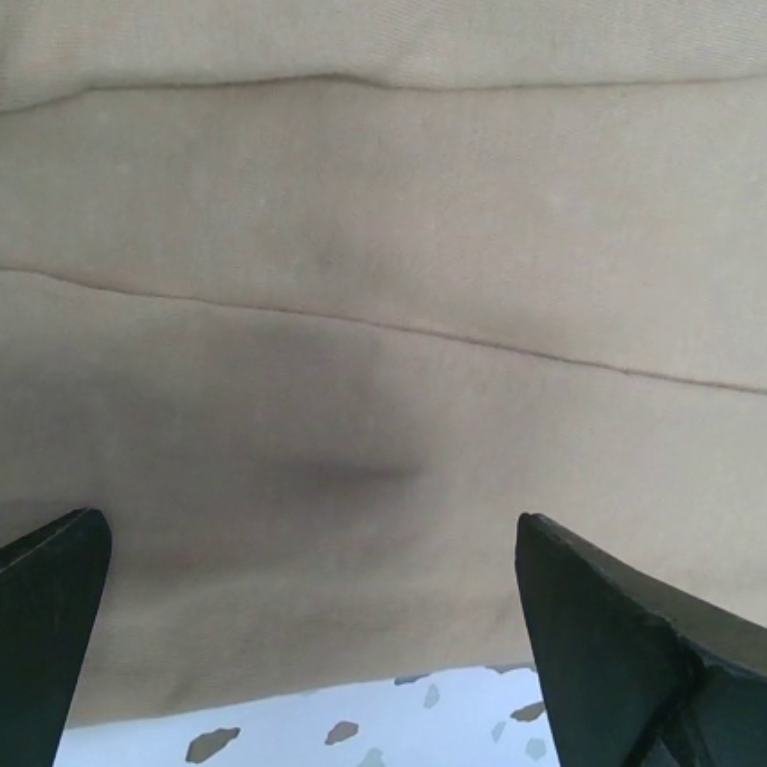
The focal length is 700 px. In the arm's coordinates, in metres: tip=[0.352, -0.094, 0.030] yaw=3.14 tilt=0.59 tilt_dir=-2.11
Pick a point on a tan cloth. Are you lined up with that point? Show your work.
Tan cloth: pixel (319, 328)
Spot straight below the gripper: (284, 486)
Gap right in the picture ≈ 0.008 m
Gap up in the picture ≈ 0.037 m
Picture right, in the arm's axes = (cos(yaw), sin(yaw)) = (cos(3.14), sin(3.14)) = (-1.000, 0.002)
Picture up, in the arm's axes = (-sin(yaw), cos(yaw)) = (-0.002, -1.000)
Move = gap right * picture right + gap up * picture up = 0.008 * (-1.000, 0.002) + 0.037 * (-0.002, -1.000) = (-0.008, -0.037) m
Goal = tip + move = (0.352, -0.094) + (-0.008, -0.037) = (0.344, -0.131) m
Length of the move = sqrt((-0.008)^2 + (-0.037)^2) = 0.038 m
Lined up (within 0.02 m)? 0.038 >= 0.02, so no
